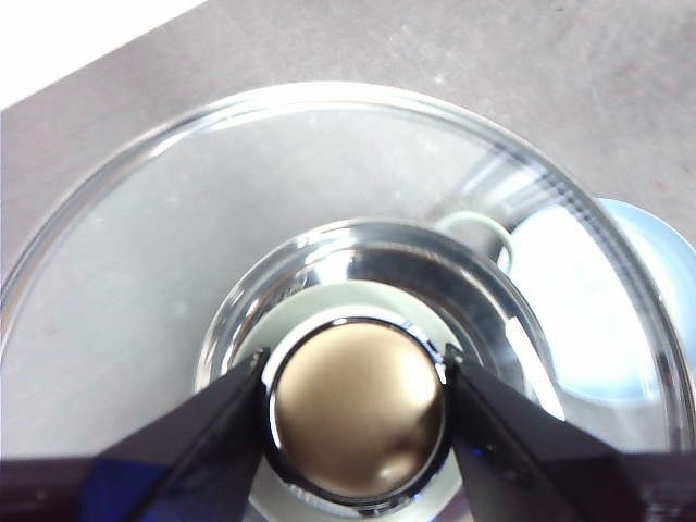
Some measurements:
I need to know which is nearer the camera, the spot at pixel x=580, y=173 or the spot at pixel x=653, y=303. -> The spot at pixel x=653, y=303.
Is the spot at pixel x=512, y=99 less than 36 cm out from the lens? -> Nope.
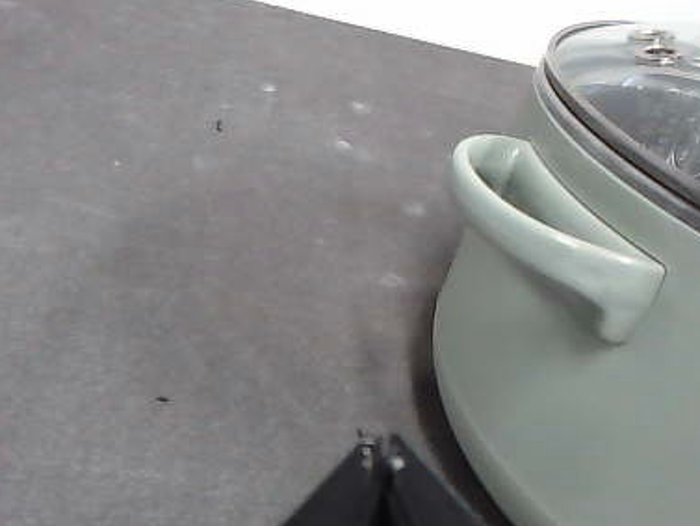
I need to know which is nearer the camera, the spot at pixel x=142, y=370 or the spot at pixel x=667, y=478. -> The spot at pixel x=667, y=478.
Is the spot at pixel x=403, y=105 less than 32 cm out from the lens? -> Nope.
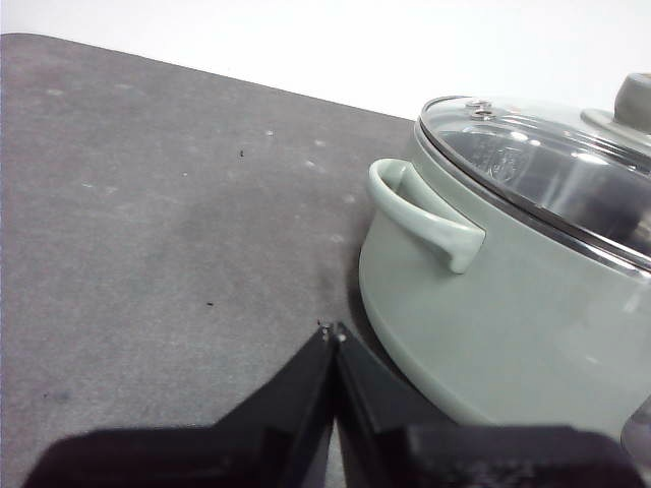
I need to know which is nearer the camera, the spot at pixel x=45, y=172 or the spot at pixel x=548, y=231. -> The spot at pixel x=548, y=231.
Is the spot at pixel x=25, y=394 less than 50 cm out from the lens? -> Yep.
